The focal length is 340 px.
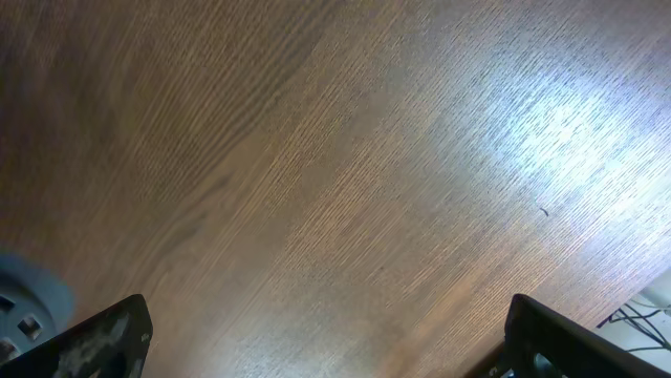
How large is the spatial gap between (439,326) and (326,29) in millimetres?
280

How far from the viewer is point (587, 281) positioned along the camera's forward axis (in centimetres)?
31.6

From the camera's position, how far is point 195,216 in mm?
269

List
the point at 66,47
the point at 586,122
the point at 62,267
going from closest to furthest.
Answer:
the point at 66,47, the point at 586,122, the point at 62,267

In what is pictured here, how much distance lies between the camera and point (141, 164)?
251 millimetres

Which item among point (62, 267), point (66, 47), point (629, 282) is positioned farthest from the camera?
point (629, 282)

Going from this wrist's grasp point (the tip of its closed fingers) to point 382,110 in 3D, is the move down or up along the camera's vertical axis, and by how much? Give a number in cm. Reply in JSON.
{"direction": "up", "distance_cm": 9.0}

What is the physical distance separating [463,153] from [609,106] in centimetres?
11.3

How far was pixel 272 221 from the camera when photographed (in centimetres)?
27.4

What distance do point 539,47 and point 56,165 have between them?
0.357m

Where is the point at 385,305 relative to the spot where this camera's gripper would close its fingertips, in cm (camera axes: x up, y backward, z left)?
(-7.3, -21.8, -4.9)

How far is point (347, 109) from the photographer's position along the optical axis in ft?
0.799

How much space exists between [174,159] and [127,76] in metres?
0.063

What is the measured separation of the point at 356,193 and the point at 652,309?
328 millimetres

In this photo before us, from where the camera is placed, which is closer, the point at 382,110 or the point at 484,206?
the point at 382,110

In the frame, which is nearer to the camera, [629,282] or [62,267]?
[62,267]

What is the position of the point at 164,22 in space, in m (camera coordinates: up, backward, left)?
(0.106, -0.217, 0.108)

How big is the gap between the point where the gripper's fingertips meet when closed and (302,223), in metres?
0.183

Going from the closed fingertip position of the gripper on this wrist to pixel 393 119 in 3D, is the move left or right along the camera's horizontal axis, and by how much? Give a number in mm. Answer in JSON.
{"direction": "right", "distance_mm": 45}

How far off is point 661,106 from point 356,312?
292mm

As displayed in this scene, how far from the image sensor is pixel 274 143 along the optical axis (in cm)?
25.0

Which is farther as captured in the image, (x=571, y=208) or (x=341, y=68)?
(x=571, y=208)

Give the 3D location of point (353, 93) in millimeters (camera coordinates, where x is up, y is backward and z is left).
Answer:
(66, -240, -15)

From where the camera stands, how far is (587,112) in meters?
0.253

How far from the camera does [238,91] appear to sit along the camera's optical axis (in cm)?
23.5

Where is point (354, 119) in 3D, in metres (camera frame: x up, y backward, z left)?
(0.049, -0.246, -0.016)

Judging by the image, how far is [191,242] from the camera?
0.277m
